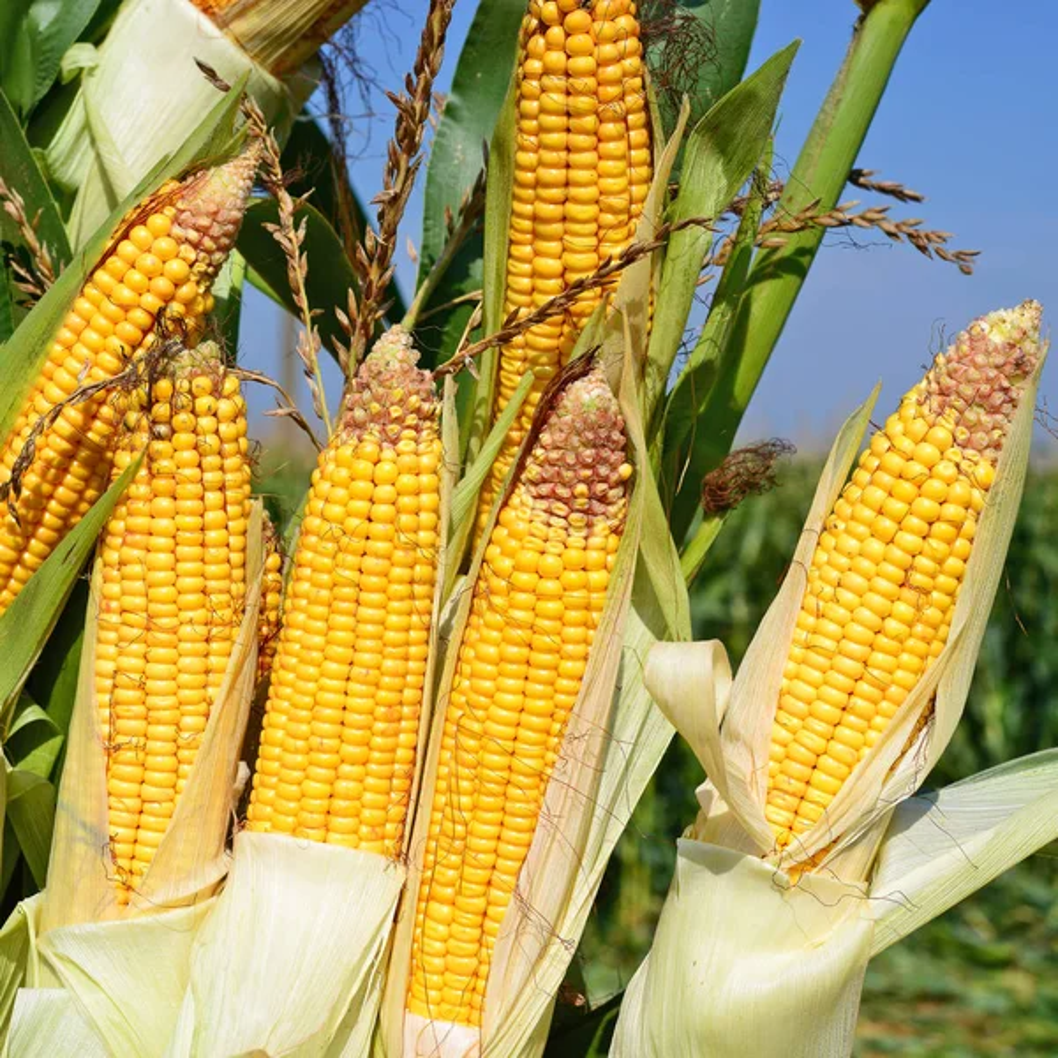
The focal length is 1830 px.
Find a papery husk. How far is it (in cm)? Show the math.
Location: (575, 799)
Opposite edges: (475, 1053), (623, 334)
Size in pixels = √((623 - 475)² + (1053 - 334)²) = 734 px
True size ≈ 21.1 cm
Depth = focal length × true size / size in pixels = 1830 × 21.1 / 734 = 52.6 cm
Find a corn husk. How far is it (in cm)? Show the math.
Location: (164, 900)
Opposite edges: (74, 1032), (254, 503)
Size in pixels = √((254 - 74)² + (1032 - 503)²) = 559 px
True size ≈ 16.0 cm
Depth = focal length × true size / size in pixels = 1830 × 16.0 / 559 = 52.4 cm
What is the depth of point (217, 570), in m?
0.523
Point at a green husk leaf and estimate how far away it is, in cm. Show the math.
Location: (494, 265)
Opposite edges: (469, 459), (512, 81)
Size in pixels = √((512 - 469)² + (459 - 81)²) = 380 px
True size ≈ 11.6 cm
Depth = focal length × true size / size in pixels = 1830 × 11.6 / 380 = 55.9 cm
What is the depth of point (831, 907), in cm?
51.1
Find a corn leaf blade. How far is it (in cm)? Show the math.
Location: (709, 198)
Opposite edges: (646, 406), (794, 43)
Size in pixels = √((794 - 646)² + (406 - 43)²) = 392 px
True size ≈ 11.8 cm
Depth = focal length × true size / size in pixels = 1830 × 11.8 / 392 = 55.1 cm
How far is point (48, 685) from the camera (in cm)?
60.0
